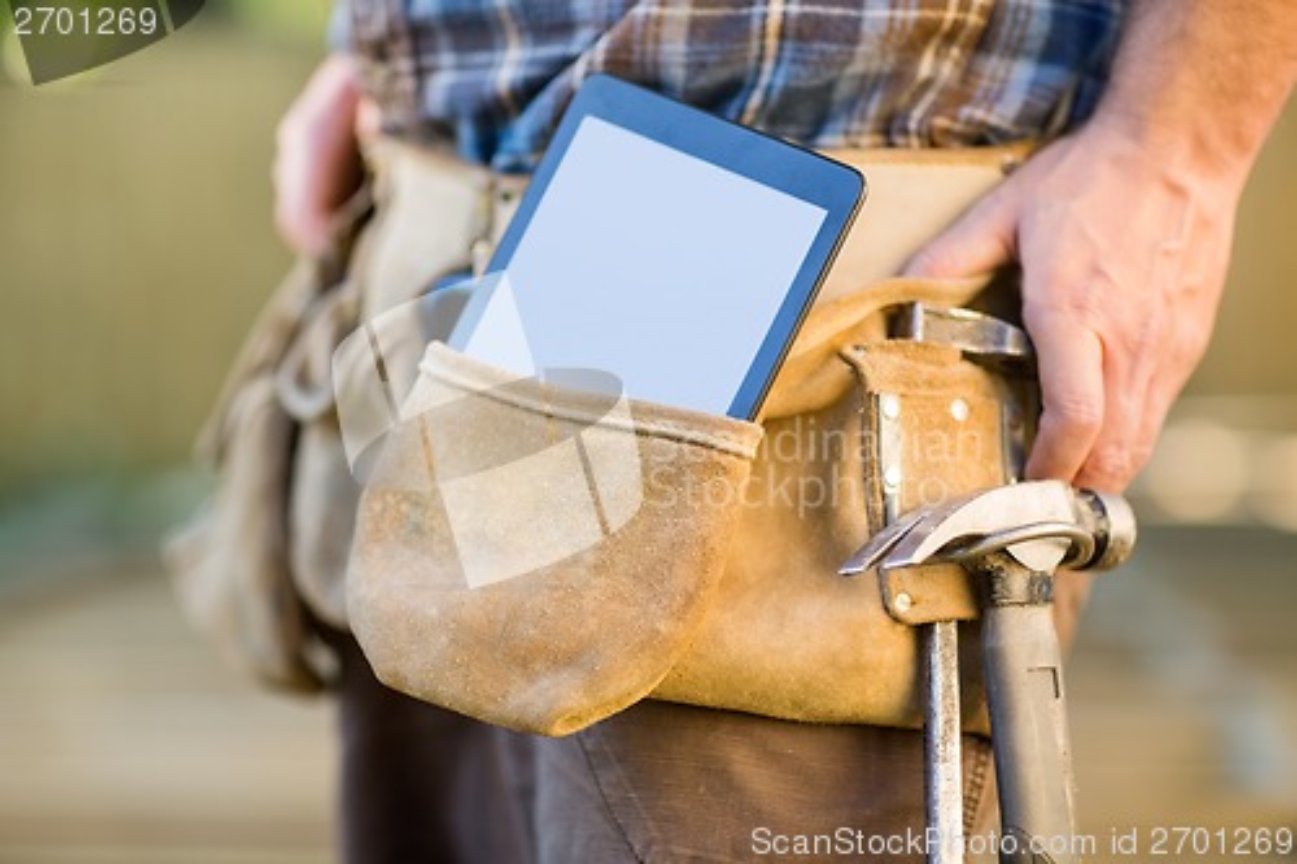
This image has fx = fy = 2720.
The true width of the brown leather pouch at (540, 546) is 0.19 m.
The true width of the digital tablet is 0.16 m.
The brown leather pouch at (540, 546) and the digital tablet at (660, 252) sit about 0.15 m from each other.
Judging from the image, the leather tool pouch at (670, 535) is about 0.30 m long.
